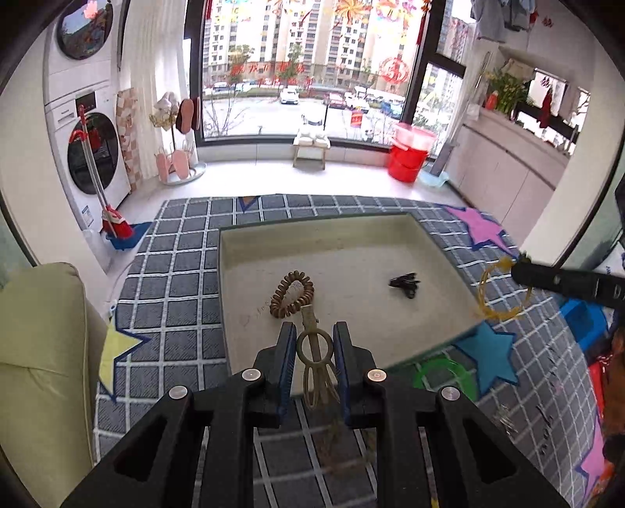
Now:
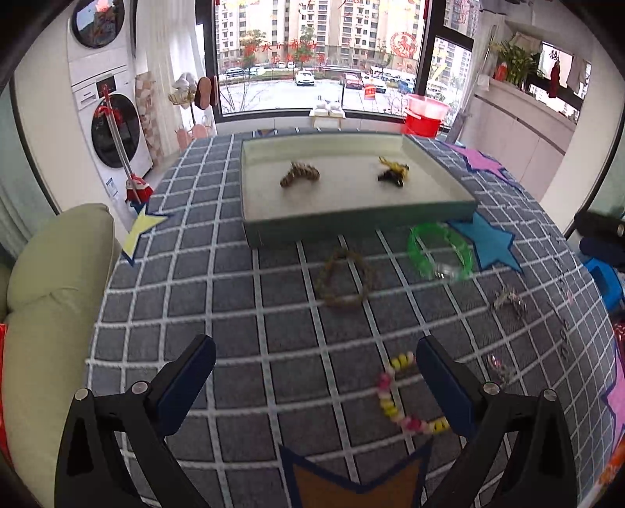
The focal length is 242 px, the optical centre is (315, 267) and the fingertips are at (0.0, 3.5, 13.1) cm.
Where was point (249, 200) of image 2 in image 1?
[232, 331]
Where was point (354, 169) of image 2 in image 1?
[353, 274]
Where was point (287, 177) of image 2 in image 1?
[277, 302]
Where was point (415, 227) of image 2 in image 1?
[422, 365]
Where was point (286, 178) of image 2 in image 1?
[275, 304]
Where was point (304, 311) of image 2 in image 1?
[309, 479]
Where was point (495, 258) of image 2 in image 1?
[494, 375]
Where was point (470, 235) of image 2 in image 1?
[474, 352]
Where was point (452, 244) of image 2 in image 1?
[456, 374]
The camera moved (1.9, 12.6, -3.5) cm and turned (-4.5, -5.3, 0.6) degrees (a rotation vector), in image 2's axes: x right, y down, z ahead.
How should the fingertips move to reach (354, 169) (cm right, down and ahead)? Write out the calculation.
Same point in image 1: (353, 274)
Lens distortion: too large to triangulate
Depth by eye ≈ 32.5 cm
Right of the camera ≈ 5.7 cm
Down from the camera ≈ -14.1 cm
From the fingertips = (right, down, depth) − fingertips = (5.7, -14.1, 32.5) − (0.0, 3.5, 13.1) = (5.7, -17.6, 19.4) cm
Between the fingers? no
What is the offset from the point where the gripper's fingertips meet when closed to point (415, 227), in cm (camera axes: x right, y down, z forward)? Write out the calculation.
Same point in image 1: (422, 365)
Lens distortion: too large to triangulate
Depth by eye ≈ 23.8 cm
Right of the camera ≈ 10.7 cm
Down from the camera ≈ -4.2 cm
From the fingertips = (right, down, depth) − fingertips = (10.7, -4.2, 23.8) − (0.0, 3.5, 13.1) = (10.7, -7.7, 10.7) cm
Between the fingers? no
